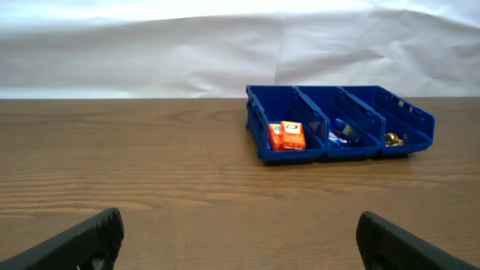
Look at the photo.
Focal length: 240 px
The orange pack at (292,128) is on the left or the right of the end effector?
Right!
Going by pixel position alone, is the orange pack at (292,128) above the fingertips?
Yes.
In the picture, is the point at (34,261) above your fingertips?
No.
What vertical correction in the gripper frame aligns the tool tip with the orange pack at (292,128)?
97 millimetres down.
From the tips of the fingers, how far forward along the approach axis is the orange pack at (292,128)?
303 millimetres.
